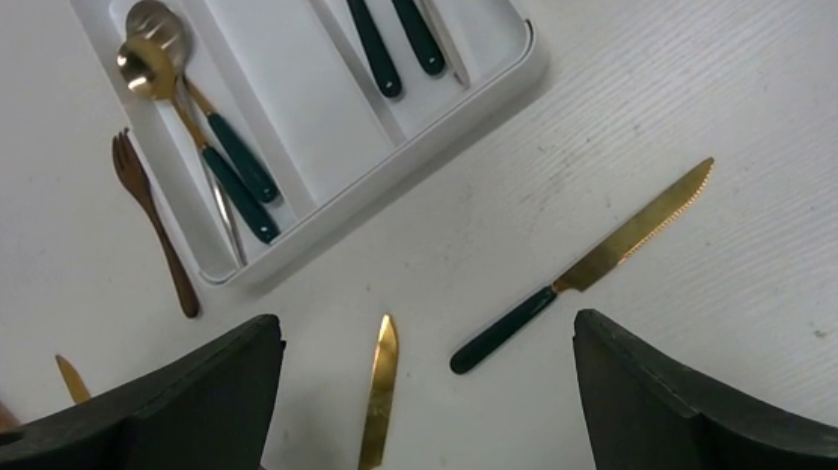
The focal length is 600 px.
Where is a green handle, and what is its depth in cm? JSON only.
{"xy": [507, 327], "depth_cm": 36.5}
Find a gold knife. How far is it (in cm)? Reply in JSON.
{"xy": [683, 192], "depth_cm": 33.2}
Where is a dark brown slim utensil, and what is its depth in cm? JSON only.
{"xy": [128, 164], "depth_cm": 46.3}
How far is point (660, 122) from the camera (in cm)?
33.6
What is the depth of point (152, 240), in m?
0.46
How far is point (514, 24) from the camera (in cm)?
35.9
